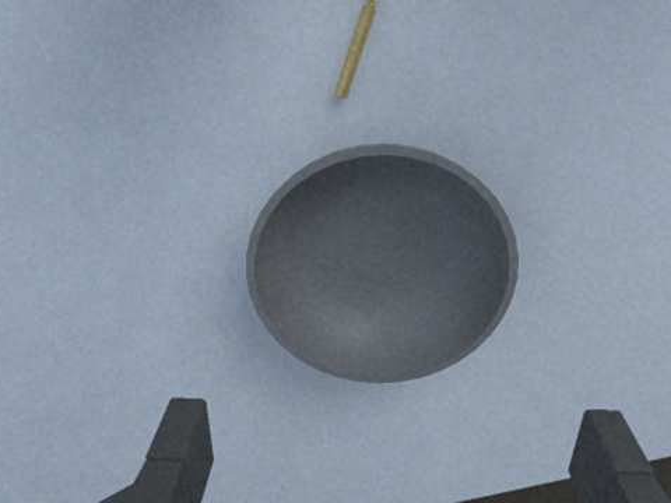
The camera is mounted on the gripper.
Does aligning the hand with the spot at pixel (642, 171) involve moving right? Write 1 for yes and 0 for no.
=> 1
Along the approach direction, how far is the bowl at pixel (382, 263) past the fingertips (centimetres)? Just the number.
=> 10.0
If the end effector wanted to touch the spot at pixel (14, 456), how should it shift along each of its own axes (centimetres)? Just the number. Count right and up and forward as positive.
=> -17.6, -12.3, 10.2
How deep is the spot at pixel (642, 171) relative to the fingertips, in the gripper's pointing direction (centimetres)? Just the number.
=> 10.4
In the wrist-mounted camera's picture, how far above or below the tool's aim does the spot at pixel (642, 171) appear (centimetres)? Just the number. Use signs: + is up.
=> 2.5
